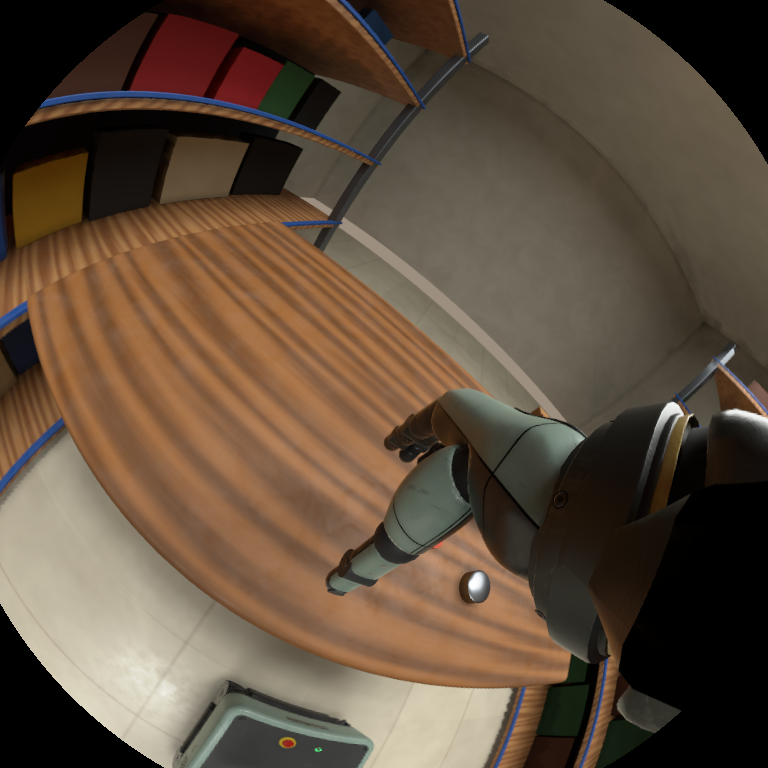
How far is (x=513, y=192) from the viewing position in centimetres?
264.4

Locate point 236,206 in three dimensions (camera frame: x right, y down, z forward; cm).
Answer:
(-70.2, -84.5, 93.6)

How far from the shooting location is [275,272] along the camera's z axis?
476mm

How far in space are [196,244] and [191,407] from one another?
14.64 inches

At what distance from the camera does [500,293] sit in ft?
11.435

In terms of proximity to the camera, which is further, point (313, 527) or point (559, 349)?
point (559, 349)

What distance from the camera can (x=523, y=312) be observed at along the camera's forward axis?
3492 millimetres

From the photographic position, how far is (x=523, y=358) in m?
3.850

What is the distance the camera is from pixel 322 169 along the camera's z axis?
3086 millimetres

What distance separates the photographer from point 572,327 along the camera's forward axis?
3281 millimetres

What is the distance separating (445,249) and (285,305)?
144.04 inches

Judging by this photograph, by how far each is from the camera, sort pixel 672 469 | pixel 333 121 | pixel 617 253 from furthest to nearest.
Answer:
pixel 617 253
pixel 333 121
pixel 672 469

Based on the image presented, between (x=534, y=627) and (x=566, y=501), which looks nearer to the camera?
(x=566, y=501)

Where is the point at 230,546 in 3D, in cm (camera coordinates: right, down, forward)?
(-14.4, 15.3, 18.9)

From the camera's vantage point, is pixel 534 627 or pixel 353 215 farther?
pixel 353 215

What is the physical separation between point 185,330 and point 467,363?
106.13 inches

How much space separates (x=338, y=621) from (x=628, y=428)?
297 mm

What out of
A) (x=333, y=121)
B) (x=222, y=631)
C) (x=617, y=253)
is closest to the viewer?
(x=222, y=631)

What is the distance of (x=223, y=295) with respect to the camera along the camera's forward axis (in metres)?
0.363

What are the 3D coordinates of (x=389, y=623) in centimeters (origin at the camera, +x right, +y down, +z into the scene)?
(0.6, 26.9, 21.4)

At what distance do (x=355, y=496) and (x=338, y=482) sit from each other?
0.027m

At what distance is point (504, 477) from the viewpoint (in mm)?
61

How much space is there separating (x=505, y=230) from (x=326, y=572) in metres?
3.990
